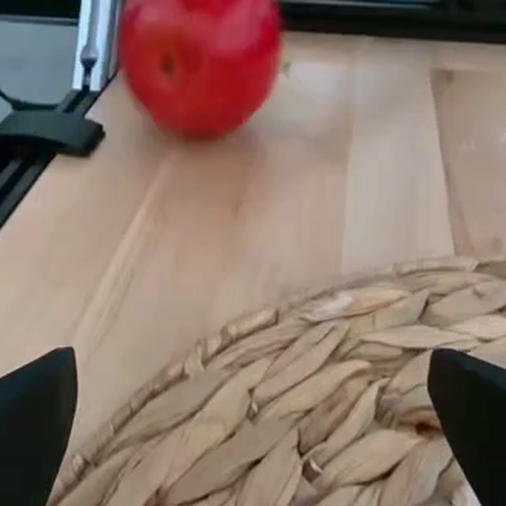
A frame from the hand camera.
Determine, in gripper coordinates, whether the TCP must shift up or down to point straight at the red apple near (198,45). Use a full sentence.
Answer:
In the tool frame, the vertical direction toward the red apple near (198,45) is up.
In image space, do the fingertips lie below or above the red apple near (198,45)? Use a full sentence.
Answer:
The fingertips appear below the red apple near (198,45) in the picture.
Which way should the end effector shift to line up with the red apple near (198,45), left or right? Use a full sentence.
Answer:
The red apple near (198,45) is positioned to the gripper's left.
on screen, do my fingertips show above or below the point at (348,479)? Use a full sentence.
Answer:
In the photo, the fingertips are above the point at (348,479).
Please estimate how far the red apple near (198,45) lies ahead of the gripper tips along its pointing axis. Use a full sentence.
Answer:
The gripper's remaining advance to be level with the red apple near (198,45) is 5.8 in.
